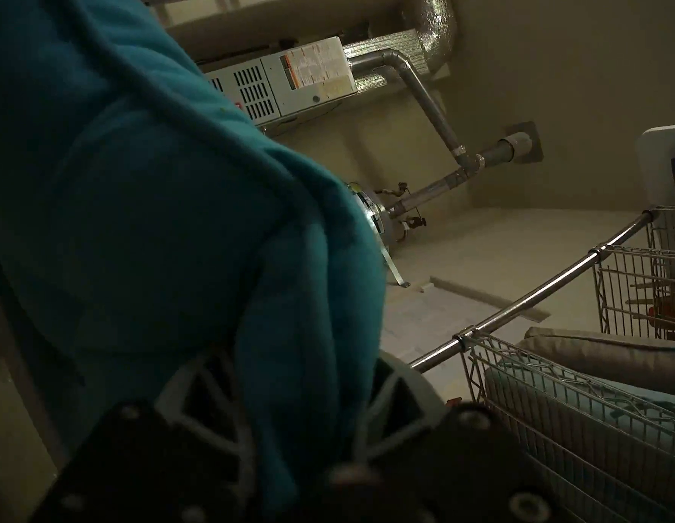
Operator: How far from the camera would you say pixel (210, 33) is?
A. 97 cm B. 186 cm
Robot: B
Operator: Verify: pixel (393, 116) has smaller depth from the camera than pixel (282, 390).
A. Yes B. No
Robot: B
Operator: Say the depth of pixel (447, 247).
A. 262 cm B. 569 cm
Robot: A
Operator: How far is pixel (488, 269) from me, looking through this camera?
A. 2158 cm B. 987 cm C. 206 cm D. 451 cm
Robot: C
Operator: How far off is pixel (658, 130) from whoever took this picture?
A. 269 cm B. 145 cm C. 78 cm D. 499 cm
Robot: C
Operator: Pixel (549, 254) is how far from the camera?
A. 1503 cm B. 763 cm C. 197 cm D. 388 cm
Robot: C
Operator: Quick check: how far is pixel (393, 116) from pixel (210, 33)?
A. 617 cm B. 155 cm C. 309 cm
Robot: B
